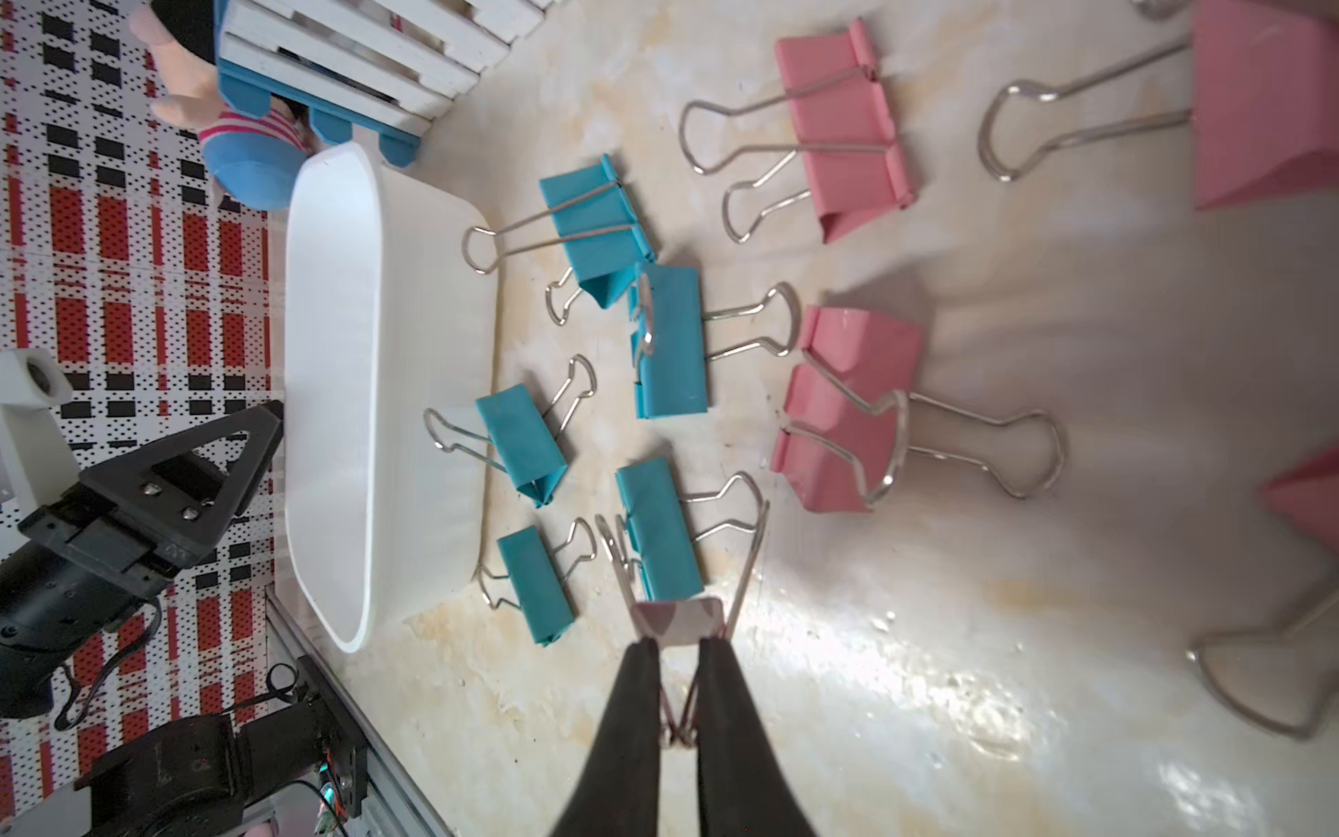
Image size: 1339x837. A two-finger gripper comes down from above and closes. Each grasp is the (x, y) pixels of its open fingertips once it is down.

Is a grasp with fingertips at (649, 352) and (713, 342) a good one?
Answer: Yes

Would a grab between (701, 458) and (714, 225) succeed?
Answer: No

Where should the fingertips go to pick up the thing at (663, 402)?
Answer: [[621, 349], [752, 339]]

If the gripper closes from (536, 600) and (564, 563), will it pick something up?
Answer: Yes

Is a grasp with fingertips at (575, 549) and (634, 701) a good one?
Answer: No

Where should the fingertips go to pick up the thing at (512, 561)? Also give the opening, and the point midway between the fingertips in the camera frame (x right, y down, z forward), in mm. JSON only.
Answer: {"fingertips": [[528, 511], [573, 644]], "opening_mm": 66, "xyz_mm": [-61, 76, 234]}

